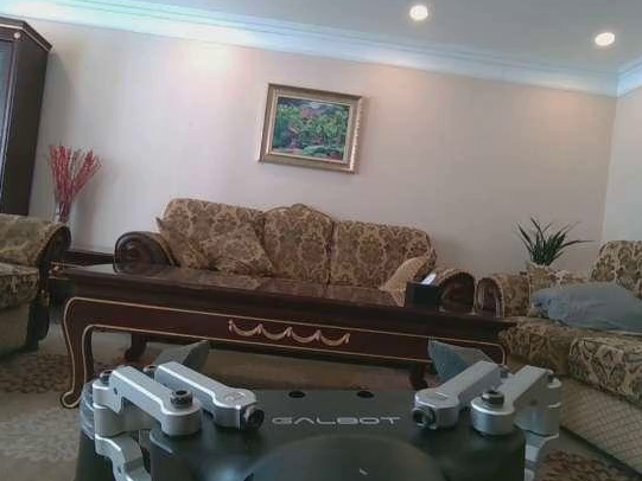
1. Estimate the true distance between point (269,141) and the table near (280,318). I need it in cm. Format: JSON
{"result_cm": 236.9}
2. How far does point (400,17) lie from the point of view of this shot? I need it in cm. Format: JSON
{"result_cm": 355.3}
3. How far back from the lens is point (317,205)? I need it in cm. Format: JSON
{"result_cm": 384.6}
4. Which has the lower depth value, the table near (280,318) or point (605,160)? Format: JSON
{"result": "table near (280,318)"}
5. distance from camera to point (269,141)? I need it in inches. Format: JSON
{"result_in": 149.8}
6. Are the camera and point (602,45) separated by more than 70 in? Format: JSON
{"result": true}
